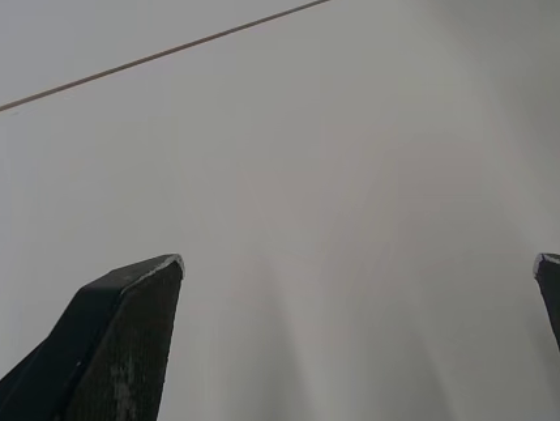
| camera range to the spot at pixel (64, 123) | 23.1 cm |
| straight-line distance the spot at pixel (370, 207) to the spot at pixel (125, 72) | 13.4 cm |
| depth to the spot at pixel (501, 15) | 21.4 cm |
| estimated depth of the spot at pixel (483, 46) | 20.6 cm |
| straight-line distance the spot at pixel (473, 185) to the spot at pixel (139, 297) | 12.9 cm |
